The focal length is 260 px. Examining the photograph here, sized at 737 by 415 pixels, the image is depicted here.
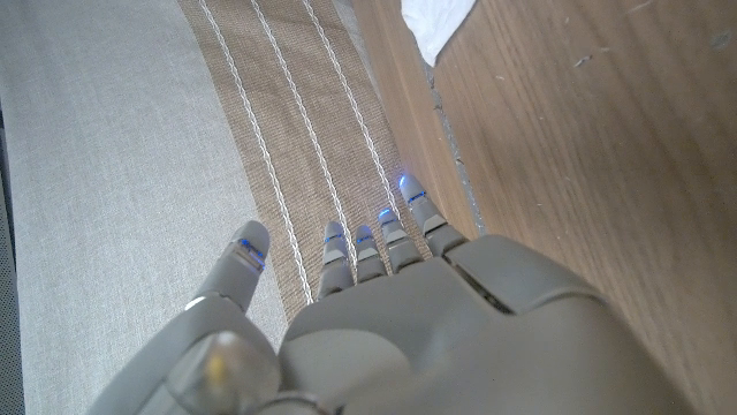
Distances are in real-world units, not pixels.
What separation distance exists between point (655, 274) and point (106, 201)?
77.3 centimetres

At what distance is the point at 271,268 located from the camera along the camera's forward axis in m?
0.50

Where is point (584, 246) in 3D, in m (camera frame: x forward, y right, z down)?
(0.142, 0.122, 0.017)

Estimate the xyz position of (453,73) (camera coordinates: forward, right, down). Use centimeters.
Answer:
(22.5, 7.9, -11.2)

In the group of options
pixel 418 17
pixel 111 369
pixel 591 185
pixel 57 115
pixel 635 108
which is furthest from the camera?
pixel 57 115

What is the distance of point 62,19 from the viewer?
0.60 meters

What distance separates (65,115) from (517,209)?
86.4 centimetres

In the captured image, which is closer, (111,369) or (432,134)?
(432,134)

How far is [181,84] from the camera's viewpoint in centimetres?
56.4

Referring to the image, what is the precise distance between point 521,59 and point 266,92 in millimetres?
530

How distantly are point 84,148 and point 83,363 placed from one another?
395 millimetres

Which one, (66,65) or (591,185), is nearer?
(591,185)

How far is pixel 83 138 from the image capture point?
21.64 inches

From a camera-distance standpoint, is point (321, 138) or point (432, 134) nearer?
point (432, 134)

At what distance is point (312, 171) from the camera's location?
0.53 meters

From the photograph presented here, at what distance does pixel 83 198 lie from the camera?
0.53 metres

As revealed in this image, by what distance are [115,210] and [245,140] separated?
29.1 centimetres

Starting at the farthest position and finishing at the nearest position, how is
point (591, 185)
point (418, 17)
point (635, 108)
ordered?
point (418, 17), point (591, 185), point (635, 108)

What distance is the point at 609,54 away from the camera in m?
0.10

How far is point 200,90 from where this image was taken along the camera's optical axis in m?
0.56

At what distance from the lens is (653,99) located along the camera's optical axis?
9.3 cm

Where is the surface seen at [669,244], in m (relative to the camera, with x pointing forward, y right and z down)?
(0.102, 0.121, 0.011)

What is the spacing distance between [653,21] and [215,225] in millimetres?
583
